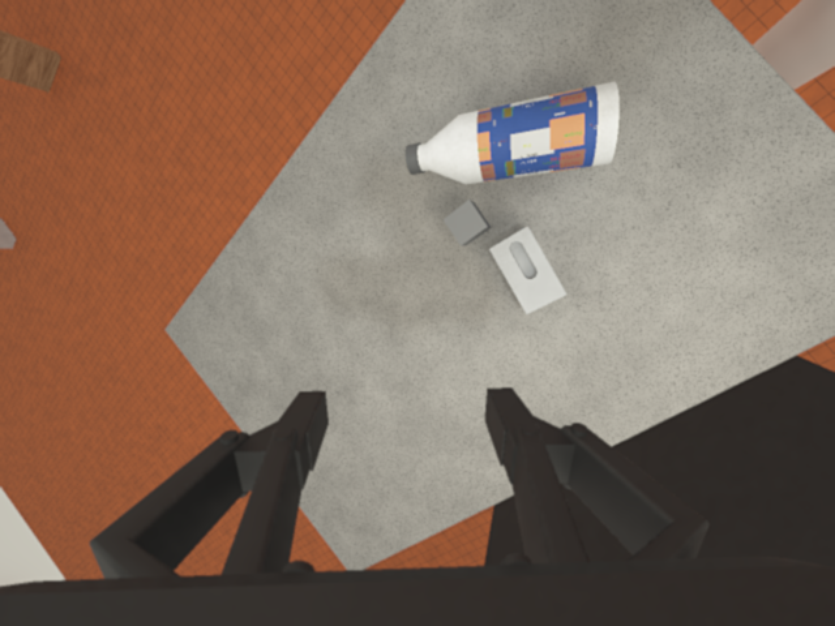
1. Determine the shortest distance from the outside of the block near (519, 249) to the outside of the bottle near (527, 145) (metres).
0.05
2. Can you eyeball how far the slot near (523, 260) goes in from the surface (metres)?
0.01
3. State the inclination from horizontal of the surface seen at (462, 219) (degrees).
0
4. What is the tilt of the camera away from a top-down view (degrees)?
22
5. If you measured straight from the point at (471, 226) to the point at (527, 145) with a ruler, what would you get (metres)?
0.09
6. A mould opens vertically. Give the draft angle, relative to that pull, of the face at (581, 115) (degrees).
85
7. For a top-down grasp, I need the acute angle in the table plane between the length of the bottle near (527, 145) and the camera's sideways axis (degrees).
5
